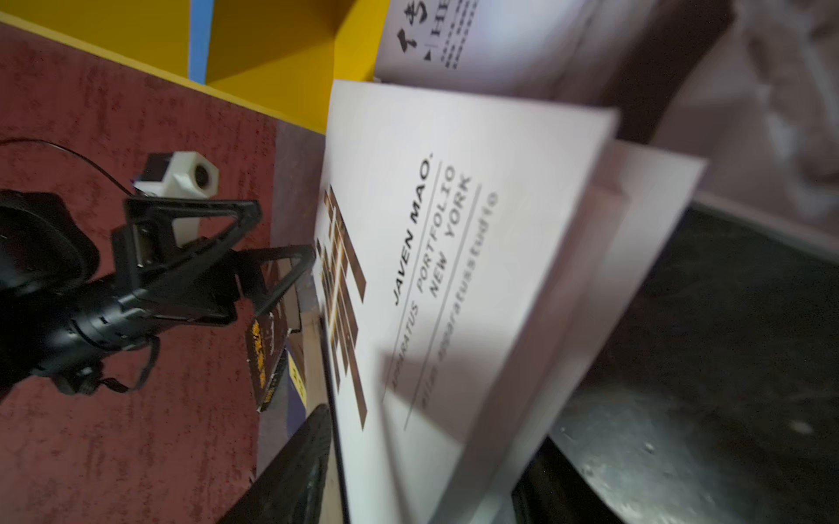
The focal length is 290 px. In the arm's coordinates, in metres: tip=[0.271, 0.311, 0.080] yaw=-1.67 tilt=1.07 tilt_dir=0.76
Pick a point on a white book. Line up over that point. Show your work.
White book: pixel (490, 213)
Spot straight below the gripper: (416, 424)
Offset right in the picture ≈ 0.046 m
Offset up in the picture ≈ 0.052 m
Picture right, in the arm's axes = (cos(yaw), sin(yaw)) = (cos(-1.67), sin(-1.67)) = (-0.099, -0.995)
Picture up, in the arm's axes = (-sin(yaw), cos(yaw)) = (0.995, -0.099)
Move = offset right · picture right + offset up · picture up = 0.046 · (-0.099, -0.995) + 0.052 · (0.995, -0.099) = (0.047, -0.051) m
Goal = tip + move = (0.271, 0.311) + (0.047, -0.051) = (0.318, 0.260) m
Length of the move = √(0.047² + (-0.051)²) = 0.069 m
Lined up to begin with (within 0.02 m)? 0.069 ≥ 0.02, so no
